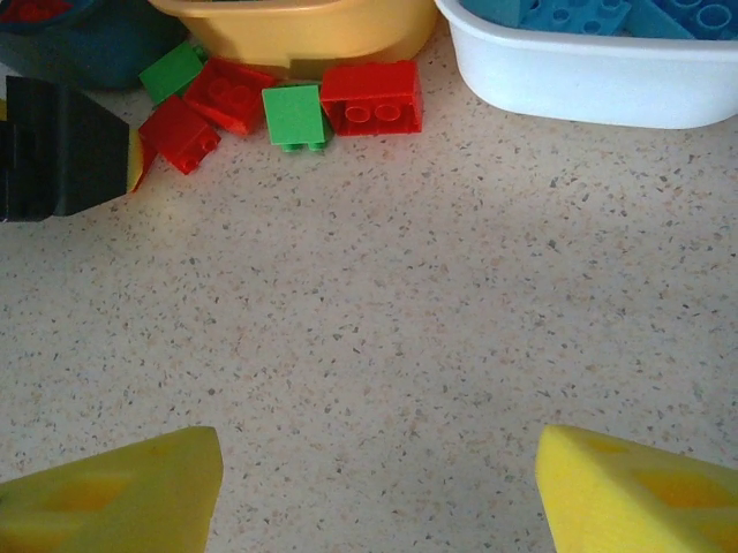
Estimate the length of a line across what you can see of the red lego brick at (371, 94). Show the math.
True size ≈ 3.6 cm
Opposite edges: (370, 64), (373, 134)
Apparent size = √((373 - 370)² + (134 - 64)²) = 70 px
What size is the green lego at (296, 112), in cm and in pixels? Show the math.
True size ≈ 3.1 cm
Opposite edges: (292, 84), (302, 145)
Apparent size = √((302 - 292)² + (145 - 84)²) = 62 px
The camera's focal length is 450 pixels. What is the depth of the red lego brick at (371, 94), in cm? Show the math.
Distance from the camera = focal length × true size / apparent size = 450 × 3.6 / 70 = 23.1 cm
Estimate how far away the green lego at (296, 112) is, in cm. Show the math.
Distance from the camera = focal length × true size / apparent size = 450 × 3.1 / 62 = 22.5 cm
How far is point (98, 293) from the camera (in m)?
0.262
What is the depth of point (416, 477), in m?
0.195
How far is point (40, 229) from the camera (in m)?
0.286
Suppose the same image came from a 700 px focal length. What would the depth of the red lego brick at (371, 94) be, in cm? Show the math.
Distance from the camera = focal length × true size / apparent size = 700 × 3.6 / 70 = 36.0 cm
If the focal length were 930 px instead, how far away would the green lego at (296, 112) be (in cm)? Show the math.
Distance from the camera = focal length × true size / apparent size = 930 × 3.1 / 62 = 46.5 cm
